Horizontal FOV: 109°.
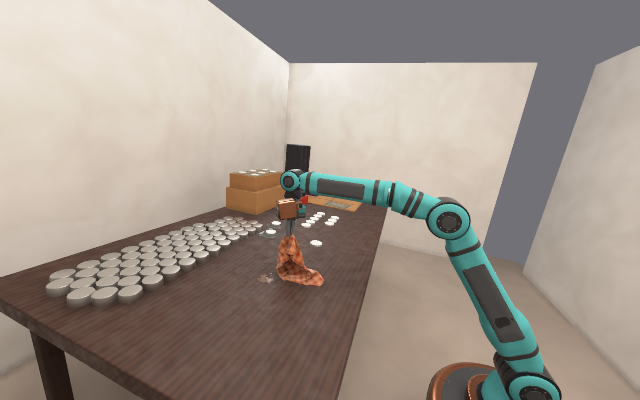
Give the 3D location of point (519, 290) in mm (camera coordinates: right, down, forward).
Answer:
(2143, 972, 2479)

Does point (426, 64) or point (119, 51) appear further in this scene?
point (426, 64)

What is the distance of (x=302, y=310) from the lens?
814 mm

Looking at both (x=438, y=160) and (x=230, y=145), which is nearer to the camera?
(x=230, y=145)

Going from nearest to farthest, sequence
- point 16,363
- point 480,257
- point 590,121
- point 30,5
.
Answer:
point 480,257, point 30,5, point 16,363, point 590,121

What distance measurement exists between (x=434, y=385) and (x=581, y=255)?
2.23 metres

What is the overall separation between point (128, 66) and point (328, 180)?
1601 mm

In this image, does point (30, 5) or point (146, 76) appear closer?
point (30, 5)

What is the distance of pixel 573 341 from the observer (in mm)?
1829

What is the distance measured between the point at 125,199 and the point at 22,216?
463 mm

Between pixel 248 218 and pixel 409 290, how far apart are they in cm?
170.2

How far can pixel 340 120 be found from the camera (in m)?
3.19

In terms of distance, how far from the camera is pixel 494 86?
256.0 cm

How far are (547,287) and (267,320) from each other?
10.109 feet

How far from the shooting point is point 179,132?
1.87 m

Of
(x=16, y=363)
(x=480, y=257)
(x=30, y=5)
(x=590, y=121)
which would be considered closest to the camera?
(x=480, y=257)

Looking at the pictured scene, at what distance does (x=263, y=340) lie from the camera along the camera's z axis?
2.226 feet

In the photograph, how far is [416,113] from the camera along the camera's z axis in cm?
286.6

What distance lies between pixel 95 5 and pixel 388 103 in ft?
8.86

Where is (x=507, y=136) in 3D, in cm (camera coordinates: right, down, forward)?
(212.1, -71.8, 260.9)

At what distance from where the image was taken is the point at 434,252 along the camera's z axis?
10.239 ft

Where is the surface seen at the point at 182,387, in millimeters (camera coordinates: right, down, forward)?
(-318, 434, 534)

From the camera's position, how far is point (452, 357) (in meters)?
1.57
